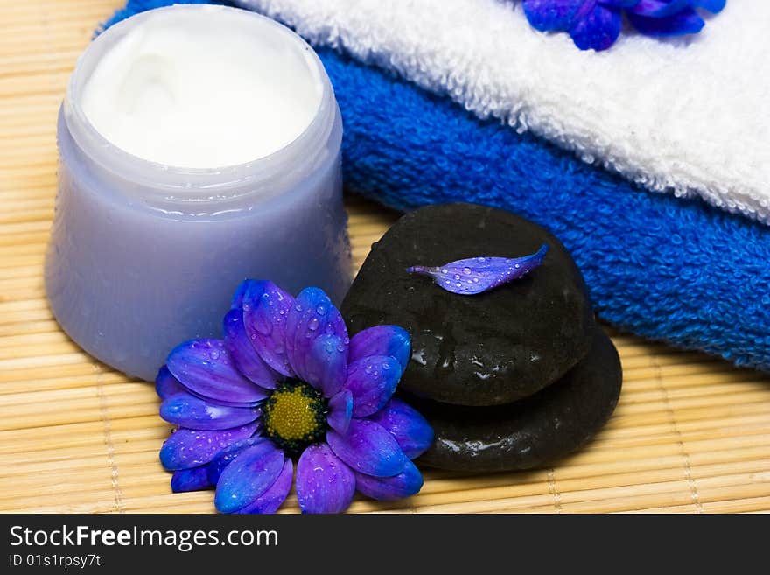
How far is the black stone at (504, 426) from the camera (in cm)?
44.4
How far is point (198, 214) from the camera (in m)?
0.454
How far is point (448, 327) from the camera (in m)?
0.435
